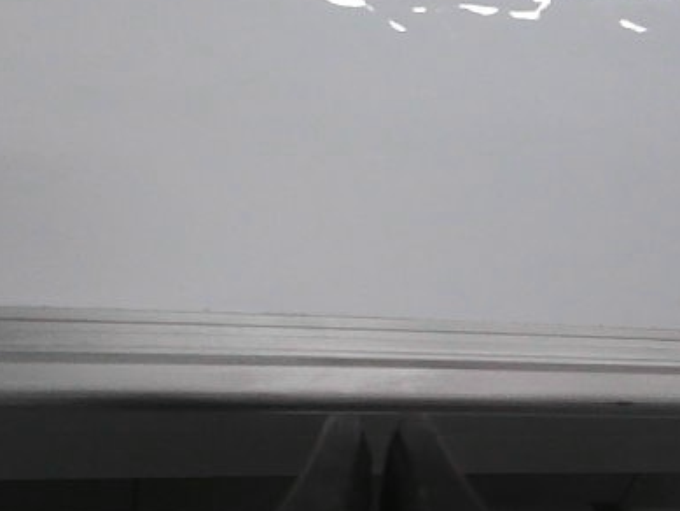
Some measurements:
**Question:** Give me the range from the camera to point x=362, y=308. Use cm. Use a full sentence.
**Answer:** Point x=362, y=308 appears at a camera distance of 19.8 cm.

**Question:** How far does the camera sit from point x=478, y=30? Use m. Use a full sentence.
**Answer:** The camera is separated from point x=478, y=30 by 0.210 m.

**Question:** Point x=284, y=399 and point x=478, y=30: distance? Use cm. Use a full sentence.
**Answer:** Measured in 3D, the distance from point x=284, y=399 to point x=478, y=30 is 10.2 cm.

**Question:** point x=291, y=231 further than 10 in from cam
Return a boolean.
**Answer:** false

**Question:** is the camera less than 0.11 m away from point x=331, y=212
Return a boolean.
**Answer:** false

